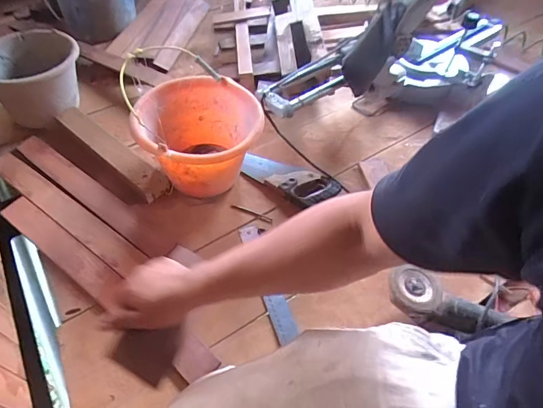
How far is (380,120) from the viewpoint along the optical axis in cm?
110.4

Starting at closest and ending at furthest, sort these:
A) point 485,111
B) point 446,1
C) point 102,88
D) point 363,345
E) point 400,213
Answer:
point 485,111 < point 400,213 < point 363,345 < point 446,1 < point 102,88

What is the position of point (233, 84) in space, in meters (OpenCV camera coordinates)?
(-0.091, -0.276, 0.848)

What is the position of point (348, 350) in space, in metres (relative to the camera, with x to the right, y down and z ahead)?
(0.078, 0.152, 0.426)

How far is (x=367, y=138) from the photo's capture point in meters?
1.076

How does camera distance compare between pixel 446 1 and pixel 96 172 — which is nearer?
pixel 96 172

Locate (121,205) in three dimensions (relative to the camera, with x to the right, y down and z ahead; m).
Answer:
(-0.360, 0.003, 0.862)

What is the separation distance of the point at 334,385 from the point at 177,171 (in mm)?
552

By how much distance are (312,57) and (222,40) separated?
0.411 metres

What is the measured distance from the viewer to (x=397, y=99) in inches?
44.04

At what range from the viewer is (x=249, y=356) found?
2.311ft

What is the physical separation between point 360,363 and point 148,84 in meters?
0.989

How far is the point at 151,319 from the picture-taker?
0.463 m

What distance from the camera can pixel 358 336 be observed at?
1.452 ft

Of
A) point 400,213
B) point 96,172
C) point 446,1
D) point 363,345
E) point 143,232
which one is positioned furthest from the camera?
point 446,1

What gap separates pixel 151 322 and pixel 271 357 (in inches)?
5.96

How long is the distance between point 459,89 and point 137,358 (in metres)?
1.092

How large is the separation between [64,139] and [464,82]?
3.707 feet

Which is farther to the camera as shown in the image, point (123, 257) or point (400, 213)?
point (123, 257)

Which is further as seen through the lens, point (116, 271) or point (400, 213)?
point (116, 271)

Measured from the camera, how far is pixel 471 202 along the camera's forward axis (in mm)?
252

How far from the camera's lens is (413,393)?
1.259 ft

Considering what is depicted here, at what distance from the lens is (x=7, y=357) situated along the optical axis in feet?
1.940
